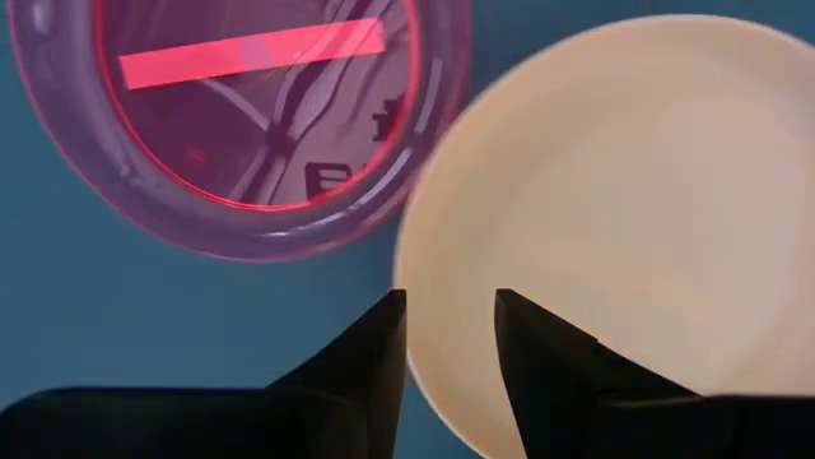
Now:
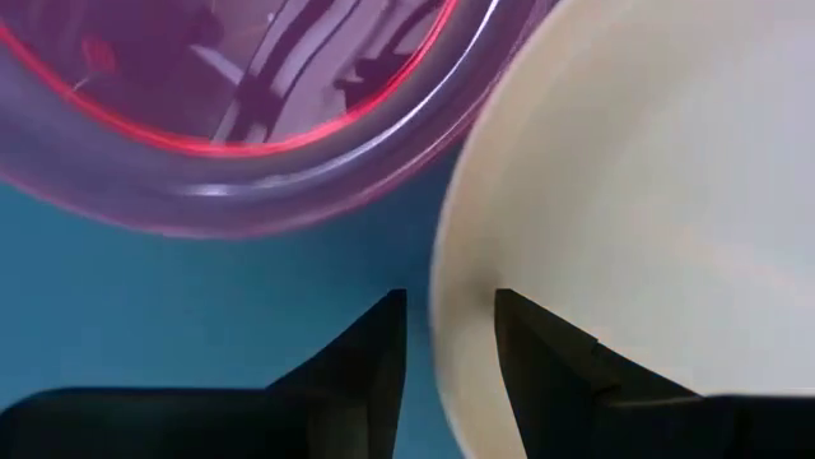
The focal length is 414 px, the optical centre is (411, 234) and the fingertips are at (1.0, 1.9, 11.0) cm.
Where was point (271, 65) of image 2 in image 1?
[287, 115]
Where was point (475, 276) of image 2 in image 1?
[423, 282]
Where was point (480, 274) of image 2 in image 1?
[426, 281]
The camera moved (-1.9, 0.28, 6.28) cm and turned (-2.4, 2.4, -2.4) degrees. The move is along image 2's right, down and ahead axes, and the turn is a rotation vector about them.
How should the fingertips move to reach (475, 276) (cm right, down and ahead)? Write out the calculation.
Same point in image 1: (423, 282)
Lens distortion: small
Without the rotation = (423, 282) rotated by (2.4, -2.4, 2.4) degrees = (404, 265)
Parallax in x = 404 − 475 = -71 px
Pixels from centre = 404 − 411 = -7 px
Depth = (focal length × move right − pixels from centre × move ahead) / parallax = (414 × (-1.9) − (-7) × 6.28) / (-71) = (-786.6 − (-43.96)) / (-71) = -742.64 / (-71) = 10.5 cm
Right of the camera = (x − centre x) × depth / focal length = (475 − 411) × 10.5 / 414 = 1.6 cm
Down from the camera = (y − centre y) × depth / focal length = (276 − 234) × 10.5 / 414 = 1.1 cm
From the fingertips = (right, down, depth) − fingertips = (1.6, 1.1, 10.5) − (1.0, 1.9, 11.0) = (0.6, -0.8, -0.5) cm
Between the fingers? yes
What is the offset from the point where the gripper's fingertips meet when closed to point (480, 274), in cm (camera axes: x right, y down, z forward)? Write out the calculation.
Same point in image 1: (426, 281)
Lens distortion: small
Without the rotation = (426, 281) rotated by (2.4, -2.4, 2.4) degrees = (407, 264)
Parallax in x = 407 − 480 = -73 px
Pixels from centre = 407 − 411 = -4 px
Depth = (focal length × move right − pixels from centre × move ahead) / parallax = (414 × (-1.9) − (-4) × 6.28) / (-73) = (-786.6 − (-25.12)) / (-73) = -761.48 / (-73) = 10.4 cm
Right of the camera = (x − centre x) × depth / focal length = (480 − 411) × 10.4 / 414 = 1.7 cm
Down from the camera = (y − centre y) × depth / focal length = (274 − 234) × 10.4 / 414 = 1.0 cm
From the fingertips = (right, down, depth) − fingertips = (1.7, 1.0, 10.4) − (1.0, 1.9, 11.0) = (0.7, -0.9, -0.6) cm
Between the fingers? maybe
